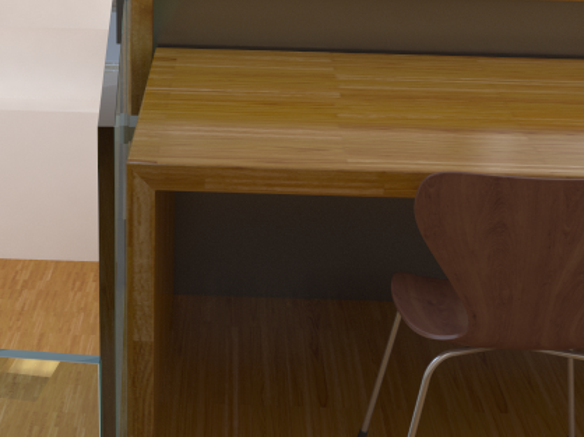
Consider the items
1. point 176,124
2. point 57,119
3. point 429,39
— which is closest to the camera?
point 176,124

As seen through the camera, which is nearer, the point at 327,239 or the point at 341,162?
the point at 341,162

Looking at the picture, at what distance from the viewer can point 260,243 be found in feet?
9.64

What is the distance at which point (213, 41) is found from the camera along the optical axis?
280 cm

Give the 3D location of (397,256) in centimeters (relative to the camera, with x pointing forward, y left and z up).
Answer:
(296, -25, -9)

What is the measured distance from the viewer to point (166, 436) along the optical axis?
241 centimetres

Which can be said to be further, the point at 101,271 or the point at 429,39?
the point at 429,39

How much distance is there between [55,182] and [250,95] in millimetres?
11199

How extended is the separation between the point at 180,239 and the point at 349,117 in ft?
2.36

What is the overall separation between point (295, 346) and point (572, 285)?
946mm

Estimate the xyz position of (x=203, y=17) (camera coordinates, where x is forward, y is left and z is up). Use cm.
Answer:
(277, 20, 45)

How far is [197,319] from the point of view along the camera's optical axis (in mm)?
2871

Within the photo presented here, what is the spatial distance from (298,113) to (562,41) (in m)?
0.78

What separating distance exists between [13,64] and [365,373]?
1126cm

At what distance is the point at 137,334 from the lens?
2.20 metres

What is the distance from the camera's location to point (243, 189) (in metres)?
2.10

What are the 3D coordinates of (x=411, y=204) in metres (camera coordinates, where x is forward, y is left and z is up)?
(2.91, -0.28, 0.03)

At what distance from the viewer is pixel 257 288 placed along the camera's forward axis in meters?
2.98

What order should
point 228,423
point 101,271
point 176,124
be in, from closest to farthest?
point 101,271 < point 176,124 < point 228,423

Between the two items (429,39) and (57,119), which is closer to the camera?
(429,39)

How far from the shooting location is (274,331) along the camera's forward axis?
9.30 ft

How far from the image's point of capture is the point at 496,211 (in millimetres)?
1873

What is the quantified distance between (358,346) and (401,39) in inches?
27.5
